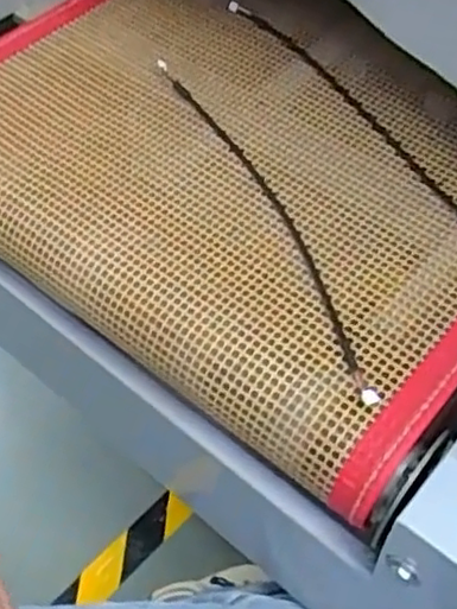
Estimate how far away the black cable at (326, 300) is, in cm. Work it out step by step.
Endpoints: (161, 59), (374, 407)
True size ≈ 23.7 cm
Apparent size = sqrt((374 - 161)^2 + (407 - 59)^2) = 408 px
Focal length ≈ 780 px
Distance = focal length * true size / apparent size = 780 * 23.7 / 408 = 45.3 cm
